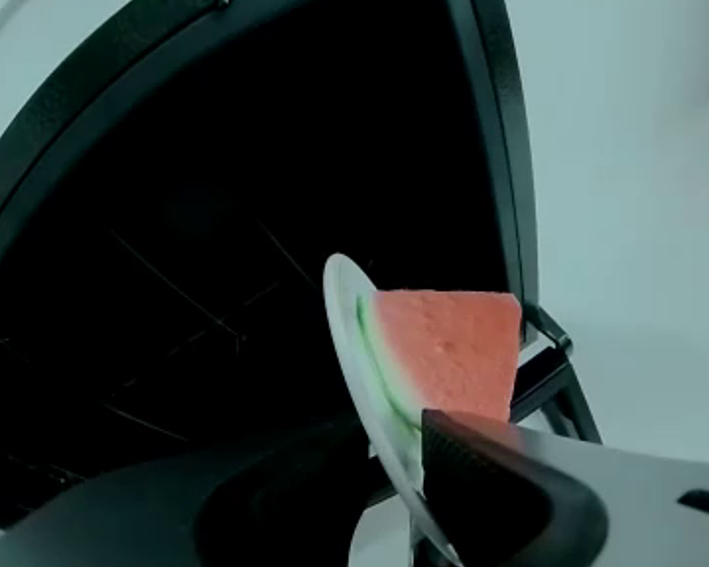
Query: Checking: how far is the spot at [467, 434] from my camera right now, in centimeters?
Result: 8.2
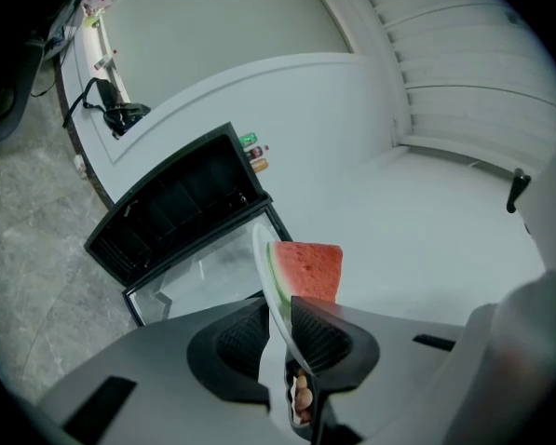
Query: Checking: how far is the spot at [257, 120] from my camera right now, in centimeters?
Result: 85.9
